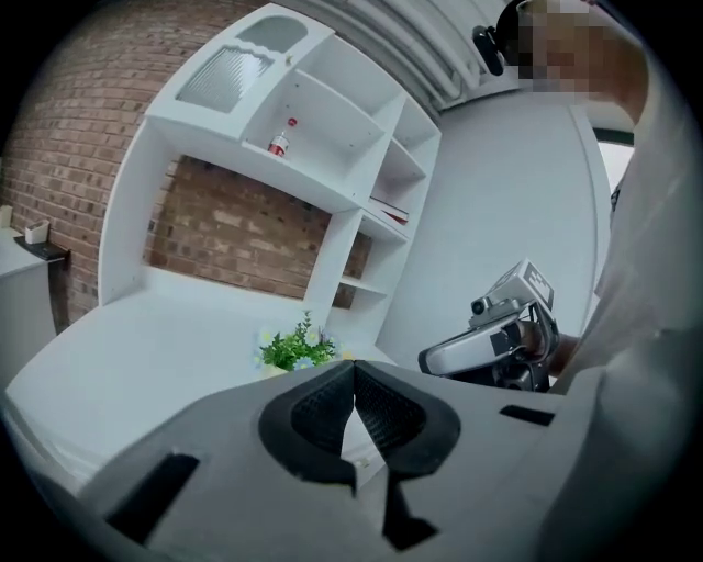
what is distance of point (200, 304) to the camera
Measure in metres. 0.488 metres.
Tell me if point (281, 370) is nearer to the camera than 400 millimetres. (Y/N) Y.
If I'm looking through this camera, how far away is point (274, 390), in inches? 2.6 inches.
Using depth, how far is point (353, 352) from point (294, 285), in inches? 16.7 inches.
